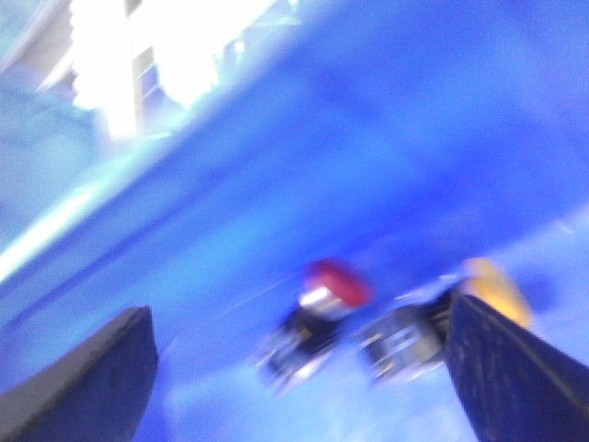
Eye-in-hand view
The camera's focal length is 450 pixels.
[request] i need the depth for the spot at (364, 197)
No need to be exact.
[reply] It's about 26 cm away.
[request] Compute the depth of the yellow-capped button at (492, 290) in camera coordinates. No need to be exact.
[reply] About 23 cm from the camera.
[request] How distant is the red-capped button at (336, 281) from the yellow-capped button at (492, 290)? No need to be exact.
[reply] I'd say 8 cm.
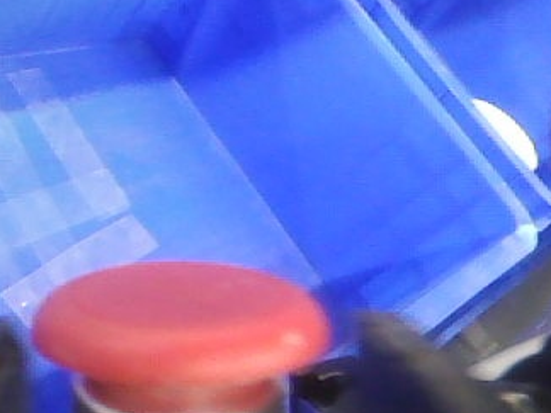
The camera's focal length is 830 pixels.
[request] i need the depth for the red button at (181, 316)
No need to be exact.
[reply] It's about 11 cm away.
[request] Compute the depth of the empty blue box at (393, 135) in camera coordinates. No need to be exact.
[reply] About 59 cm from the camera.
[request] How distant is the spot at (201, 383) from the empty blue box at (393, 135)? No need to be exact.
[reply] I'd say 51 cm.
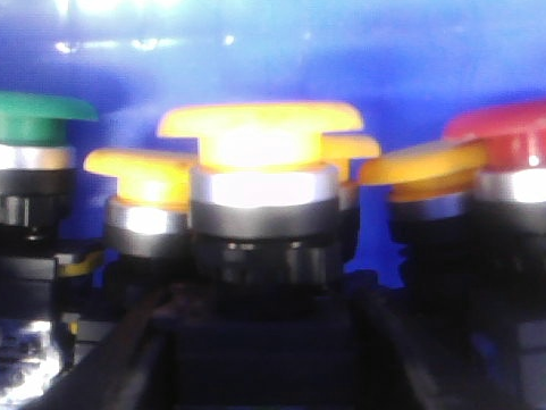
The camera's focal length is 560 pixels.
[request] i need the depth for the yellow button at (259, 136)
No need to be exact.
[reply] It's about 10 cm away.
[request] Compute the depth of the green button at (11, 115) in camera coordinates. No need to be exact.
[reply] About 13 cm from the camera.
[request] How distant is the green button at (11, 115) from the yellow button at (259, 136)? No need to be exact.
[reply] I'd say 6 cm.
